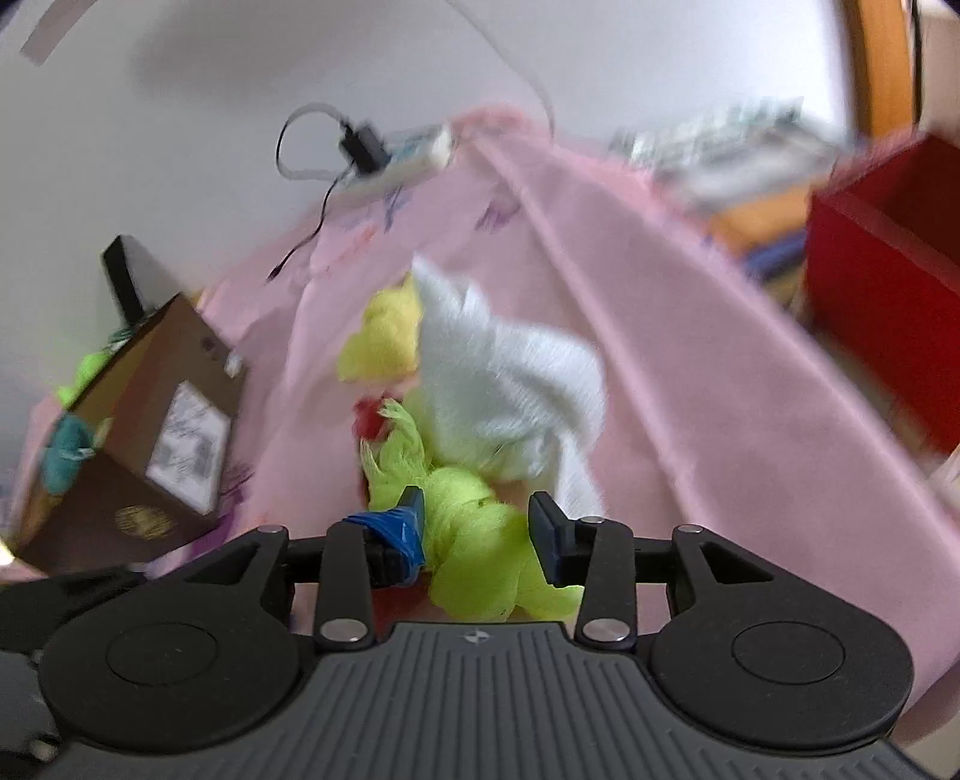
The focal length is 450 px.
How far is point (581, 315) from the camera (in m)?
0.259
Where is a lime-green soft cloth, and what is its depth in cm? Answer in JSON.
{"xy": [481, 559], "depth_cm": 12.8}
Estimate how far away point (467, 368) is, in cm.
18.2
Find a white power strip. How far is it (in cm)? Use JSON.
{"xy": [421, 155], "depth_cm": 51.6}
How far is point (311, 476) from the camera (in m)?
0.271
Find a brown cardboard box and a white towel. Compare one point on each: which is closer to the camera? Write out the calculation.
Brown cardboard box: pixel (141, 499), depth ~ 24.3 cm
White towel: pixel (511, 396), depth ~ 16.8 cm
Comparison: 16.8 < 24.3
Answer: white towel
